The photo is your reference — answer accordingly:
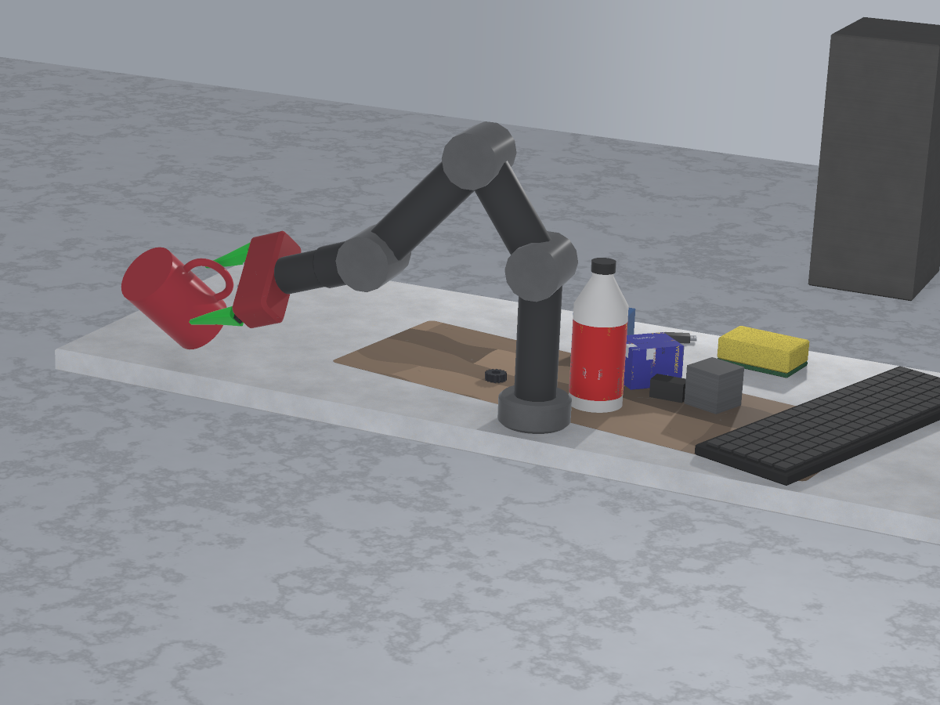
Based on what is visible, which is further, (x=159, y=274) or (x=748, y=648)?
(x=748, y=648)

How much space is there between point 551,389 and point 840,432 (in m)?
0.343

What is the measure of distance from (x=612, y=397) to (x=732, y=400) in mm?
151

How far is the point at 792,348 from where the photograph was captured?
273.5 cm

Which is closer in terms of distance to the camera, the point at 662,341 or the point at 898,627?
the point at 662,341

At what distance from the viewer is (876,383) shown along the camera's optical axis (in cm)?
267.2

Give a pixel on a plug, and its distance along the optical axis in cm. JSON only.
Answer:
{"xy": [681, 337], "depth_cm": 285.0}

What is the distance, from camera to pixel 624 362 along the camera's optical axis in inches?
101.74

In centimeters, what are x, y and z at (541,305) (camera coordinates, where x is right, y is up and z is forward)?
(8.3, 5.5, 246.6)

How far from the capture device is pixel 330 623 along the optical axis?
3680mm

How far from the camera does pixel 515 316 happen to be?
9.650 feet

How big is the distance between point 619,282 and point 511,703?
246.5 centimetres

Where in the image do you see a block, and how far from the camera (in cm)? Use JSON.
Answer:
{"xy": [667, 388], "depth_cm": 262.6}

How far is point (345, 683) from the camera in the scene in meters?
3.472

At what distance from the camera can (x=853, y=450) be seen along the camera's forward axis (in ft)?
8.072

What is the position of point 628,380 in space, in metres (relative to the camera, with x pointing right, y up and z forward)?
(0.200, -0.035, 2.665)

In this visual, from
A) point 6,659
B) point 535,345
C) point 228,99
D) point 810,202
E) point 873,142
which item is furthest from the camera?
point 228,99

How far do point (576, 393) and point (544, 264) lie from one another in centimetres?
21.6

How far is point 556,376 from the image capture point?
2.510 m
